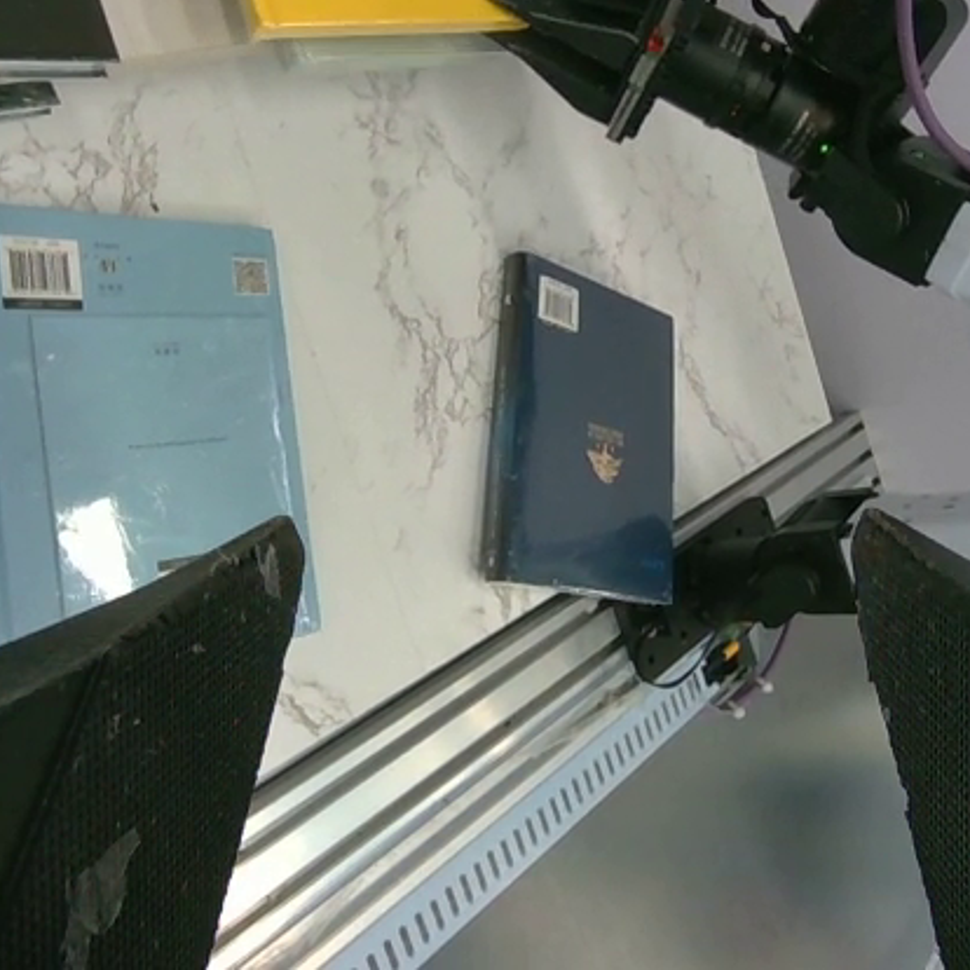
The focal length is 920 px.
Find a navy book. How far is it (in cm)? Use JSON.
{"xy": [582, 413], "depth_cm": 61.3}
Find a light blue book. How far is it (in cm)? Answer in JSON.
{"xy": [118, 338], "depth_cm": 42.6}
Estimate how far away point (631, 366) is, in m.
0.659
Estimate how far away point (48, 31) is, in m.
0.299
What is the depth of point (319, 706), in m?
0.483
